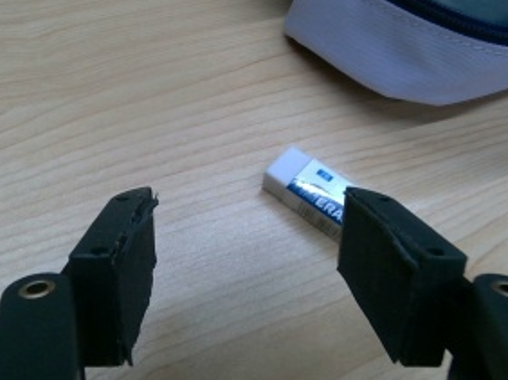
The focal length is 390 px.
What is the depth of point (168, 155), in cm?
15.6
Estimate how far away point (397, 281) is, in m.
0.074
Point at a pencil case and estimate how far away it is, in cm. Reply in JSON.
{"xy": [440, 40], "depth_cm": 13.4}
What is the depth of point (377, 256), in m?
0.081
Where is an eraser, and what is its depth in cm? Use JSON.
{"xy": [307, 186], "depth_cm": 13.6}
